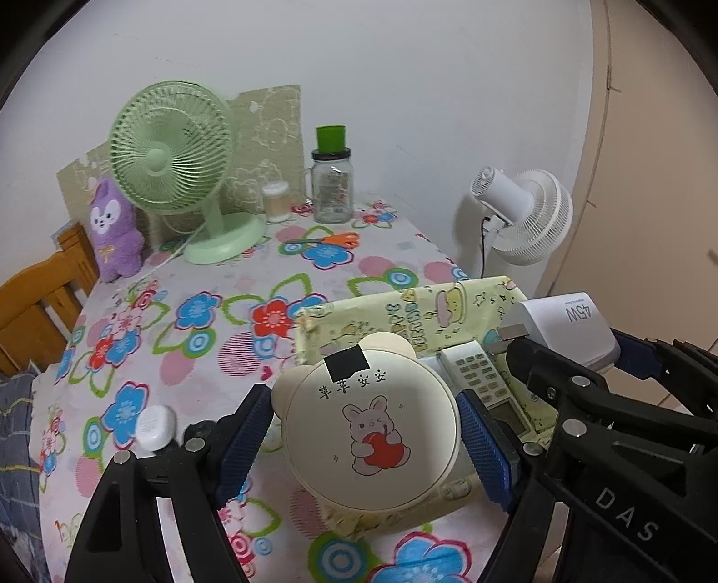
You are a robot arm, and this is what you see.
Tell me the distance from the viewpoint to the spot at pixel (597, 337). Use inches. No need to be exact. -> around 4 inches
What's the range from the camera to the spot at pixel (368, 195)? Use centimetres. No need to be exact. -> around 64 centimetres
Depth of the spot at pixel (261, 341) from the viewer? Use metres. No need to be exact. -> around 0.31 metres
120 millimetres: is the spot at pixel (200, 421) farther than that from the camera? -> yes
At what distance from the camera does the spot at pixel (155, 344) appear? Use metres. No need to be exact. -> around 0.30 metres
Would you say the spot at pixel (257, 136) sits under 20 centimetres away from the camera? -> no
